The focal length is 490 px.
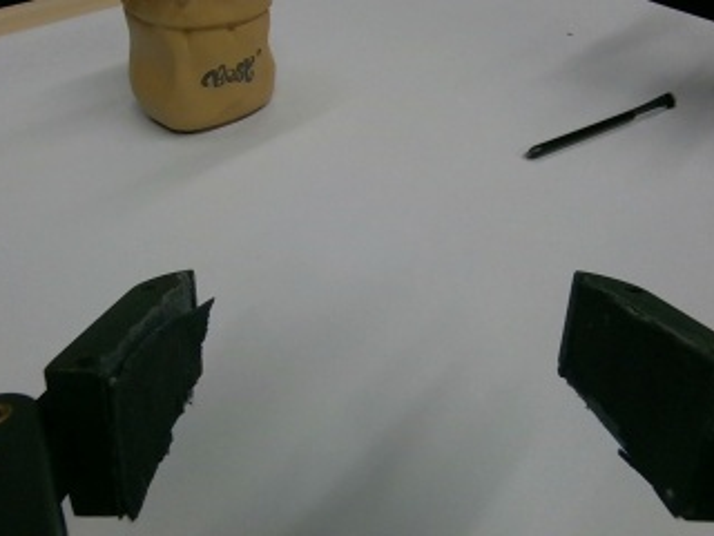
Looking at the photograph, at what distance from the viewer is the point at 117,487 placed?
66 mm

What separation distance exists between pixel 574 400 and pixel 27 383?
21.1 cm

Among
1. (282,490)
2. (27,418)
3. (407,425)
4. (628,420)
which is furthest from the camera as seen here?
(407,425)

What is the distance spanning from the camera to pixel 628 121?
1.111 feet

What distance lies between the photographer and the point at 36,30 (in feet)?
1.102

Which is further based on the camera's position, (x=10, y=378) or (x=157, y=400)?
(x=10, y=378)

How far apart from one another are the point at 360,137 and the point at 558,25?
26.5cm

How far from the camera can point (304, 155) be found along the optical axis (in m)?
0.278

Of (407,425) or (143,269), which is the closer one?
(407,425)

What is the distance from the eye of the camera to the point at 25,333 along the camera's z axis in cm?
18.7

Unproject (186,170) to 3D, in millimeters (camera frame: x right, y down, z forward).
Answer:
(-92, -52, 258)

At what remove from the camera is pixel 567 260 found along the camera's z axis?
0.248m

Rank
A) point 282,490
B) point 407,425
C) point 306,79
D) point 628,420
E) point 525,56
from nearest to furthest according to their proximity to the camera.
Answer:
point 628,420 < point 282,490 < point 407,425 < point 306,79 < point 525,56

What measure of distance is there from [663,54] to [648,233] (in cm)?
24.4

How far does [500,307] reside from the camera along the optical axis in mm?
224

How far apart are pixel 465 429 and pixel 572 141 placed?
215 mm

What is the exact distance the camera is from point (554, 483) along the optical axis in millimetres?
175

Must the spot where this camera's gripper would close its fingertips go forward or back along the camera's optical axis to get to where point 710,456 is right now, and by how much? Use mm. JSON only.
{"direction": "back", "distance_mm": 46}

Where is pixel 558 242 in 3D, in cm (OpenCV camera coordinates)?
(10.5, -1.3, 25.6)

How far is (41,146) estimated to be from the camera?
25.8 centimetres

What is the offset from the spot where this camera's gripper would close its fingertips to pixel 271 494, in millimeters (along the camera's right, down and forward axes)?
(-34, 68, 47)

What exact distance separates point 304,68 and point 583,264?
22.7cm

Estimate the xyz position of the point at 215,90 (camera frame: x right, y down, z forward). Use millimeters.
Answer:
(-78, -97, 262)

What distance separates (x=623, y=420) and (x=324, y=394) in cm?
12.1

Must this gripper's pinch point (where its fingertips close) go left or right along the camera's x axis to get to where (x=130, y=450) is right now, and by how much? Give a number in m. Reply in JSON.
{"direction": "left", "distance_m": 0.037}

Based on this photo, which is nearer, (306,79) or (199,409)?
(199,409)

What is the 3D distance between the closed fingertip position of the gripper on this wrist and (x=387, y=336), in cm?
9.5
